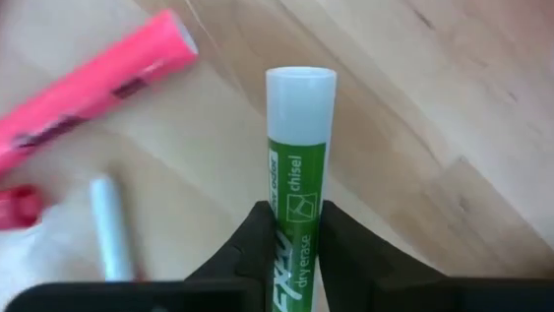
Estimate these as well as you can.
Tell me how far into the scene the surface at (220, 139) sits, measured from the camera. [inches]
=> 5.1 in.
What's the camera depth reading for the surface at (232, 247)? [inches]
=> 2.8 in.
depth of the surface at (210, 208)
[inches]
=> 5.5 in.
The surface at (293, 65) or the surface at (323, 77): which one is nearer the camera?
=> The surface at (323, 77).
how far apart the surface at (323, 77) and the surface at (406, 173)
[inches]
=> 3.1 in.
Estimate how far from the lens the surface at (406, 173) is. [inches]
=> 5.4 in.
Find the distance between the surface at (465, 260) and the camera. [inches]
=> 6.0 in.
